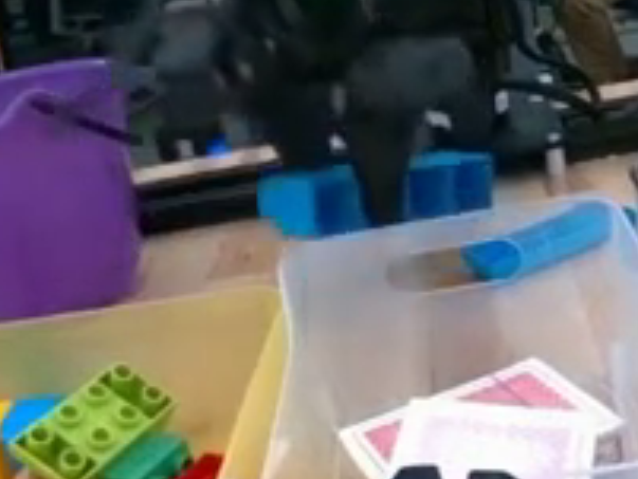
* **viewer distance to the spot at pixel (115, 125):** 64.2cm.
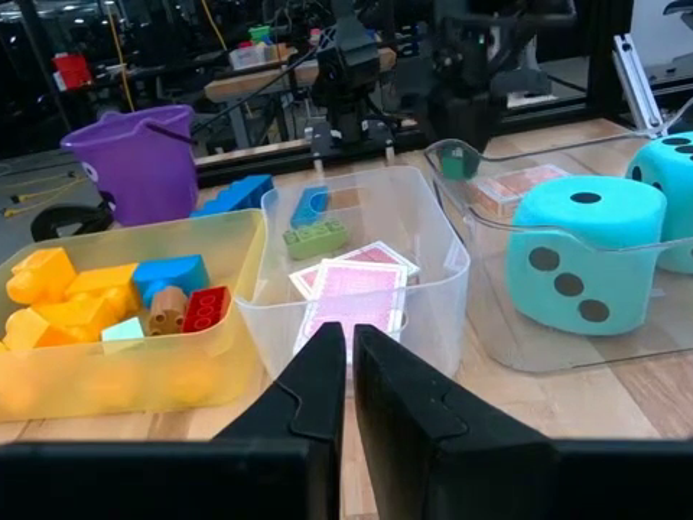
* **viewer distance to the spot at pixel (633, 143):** 60.0cm.
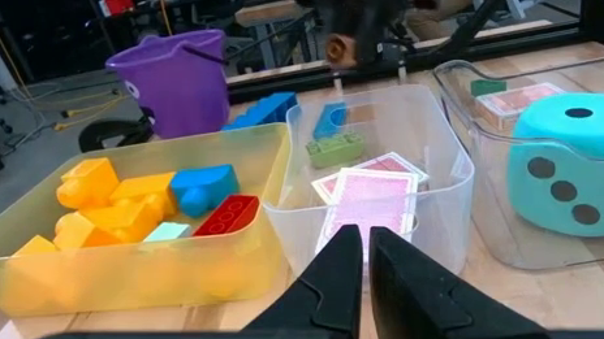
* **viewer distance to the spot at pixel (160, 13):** 434.3cm.
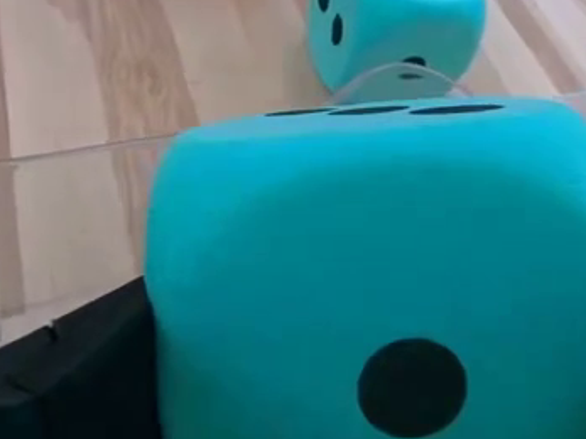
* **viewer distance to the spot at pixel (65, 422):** 6.7cm.
